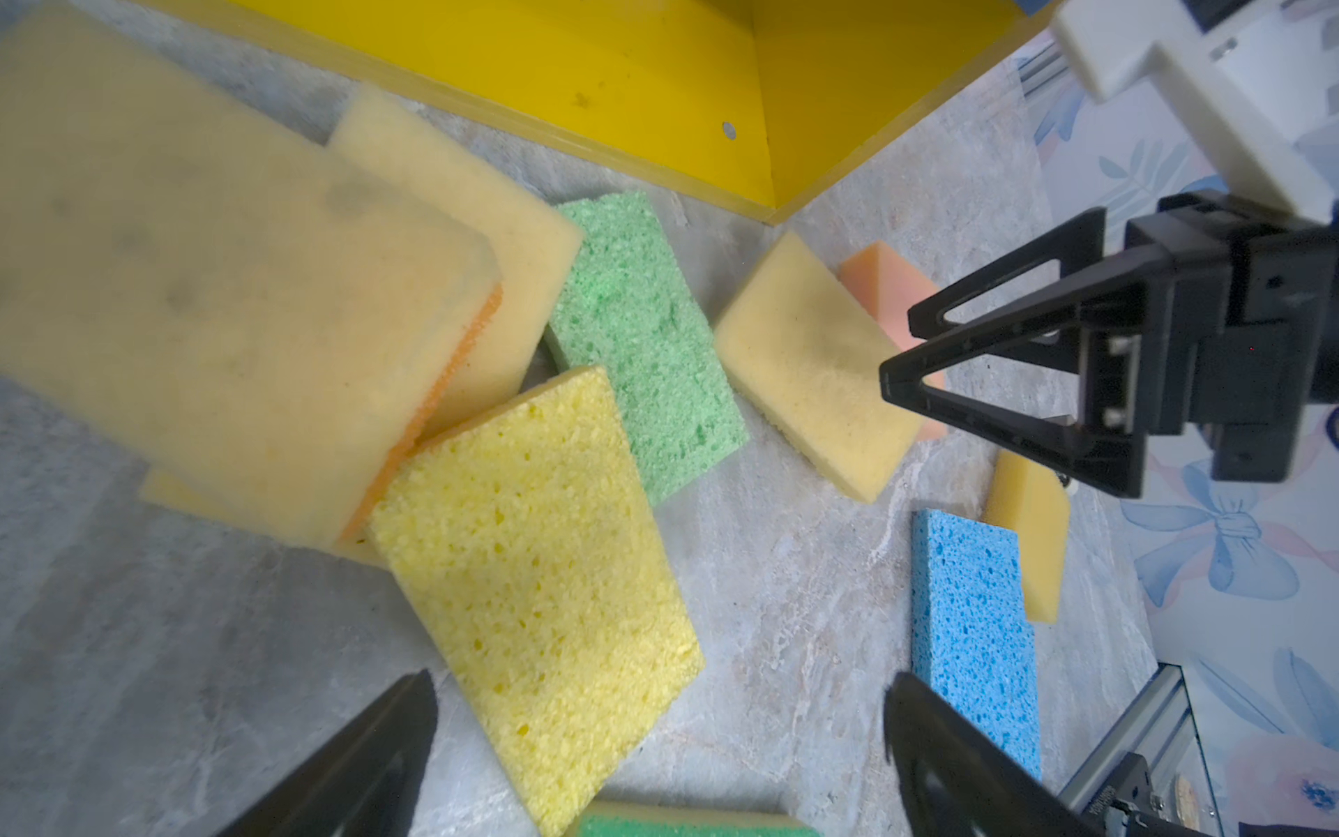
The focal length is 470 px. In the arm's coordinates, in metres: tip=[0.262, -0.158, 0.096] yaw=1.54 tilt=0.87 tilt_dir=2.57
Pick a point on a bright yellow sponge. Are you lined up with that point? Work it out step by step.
Bright yellow sponge: pixel (536, 564)
Spot straight below the gripper: (551, 652)
Error right in the picture ≈ -0.008 m
Error up in the picture ≈ 0.025 m
Picture right, in the arm's axes = (cos(yaw), sin(yaw)) = (cos(1.54), sin(1.54)) = (0.031, 1.000)
Picture up, in the arm's axes = (-sin(yaw), cos(yaw)) = (-1.000, 0.031)
Move = error right × picture right + error up × picture up = -0.008 × (0.031, 1.000) + 0.025 × (-1.000, 0.031) = (-0.025, -0.007) m
Target = tip + move = (0.262, -0.158) + (-0.025, -0.007) = (0.237, -0.165) m
Distance to move = √((-0.025)² + (-0.007)²) = 0.026 m
Lined up (within 0.02 m)? 0.026 ≥ 0.02, so no
